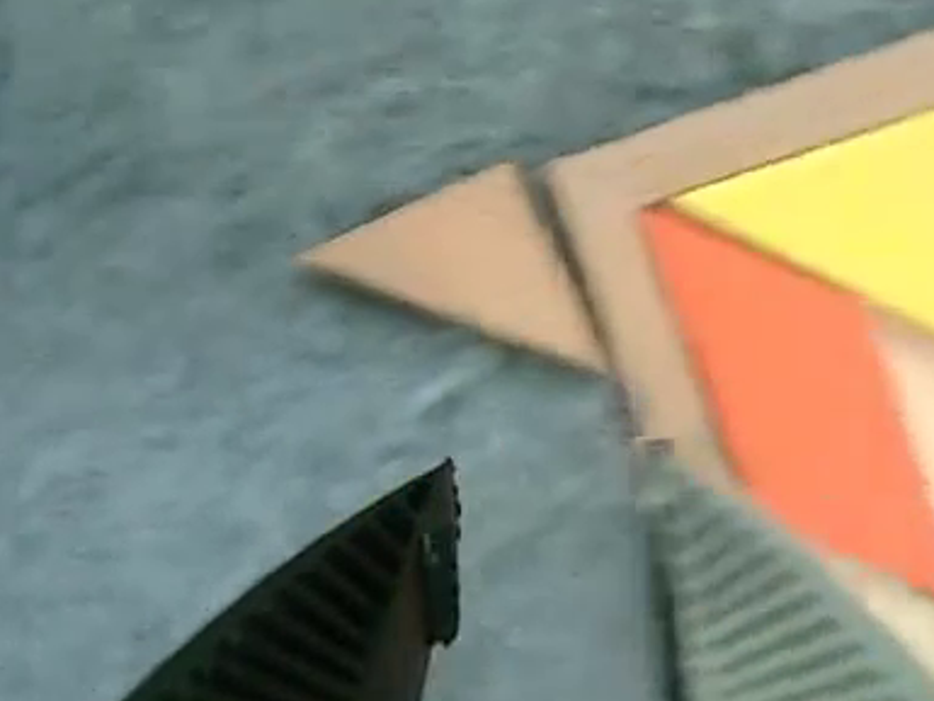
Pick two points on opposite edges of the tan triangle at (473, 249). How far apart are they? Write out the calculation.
Physical size ≈ 2.4 cm
Endpoints: (448, 319), (505, 164)
Size in pixels = √((505 − 448)² + (319 − 164)²) = 165 px
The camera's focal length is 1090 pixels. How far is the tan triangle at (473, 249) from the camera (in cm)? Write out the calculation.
Distance from the camera = focal length × physical size ÷ size in pixels = 1090 × 2.4 ÷ 165 = 15.9 cm
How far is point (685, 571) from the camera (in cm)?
10.7
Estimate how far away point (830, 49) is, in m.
0.159
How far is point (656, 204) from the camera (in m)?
0.158
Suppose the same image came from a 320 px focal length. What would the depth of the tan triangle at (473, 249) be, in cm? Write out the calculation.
Distance from the camera = focal length × physical size ÷ size in pixels = 320 × 2.4 ÷ 165 = 4.7 cm
